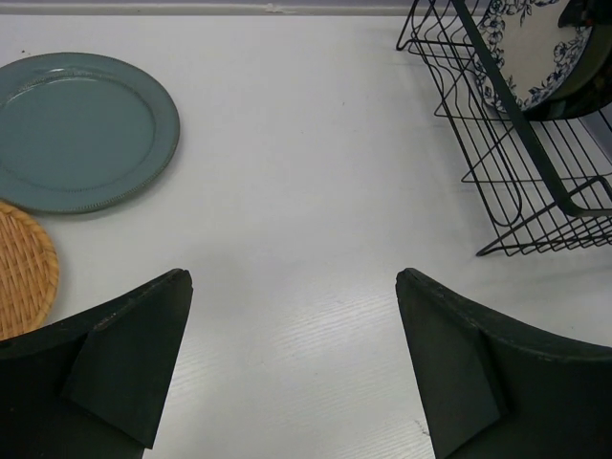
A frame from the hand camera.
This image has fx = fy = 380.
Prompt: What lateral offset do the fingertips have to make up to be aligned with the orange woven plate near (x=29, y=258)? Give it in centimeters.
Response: 25.3 centimeters to the left

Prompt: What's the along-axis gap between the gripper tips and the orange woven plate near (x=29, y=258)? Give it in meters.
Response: 0.119 meters

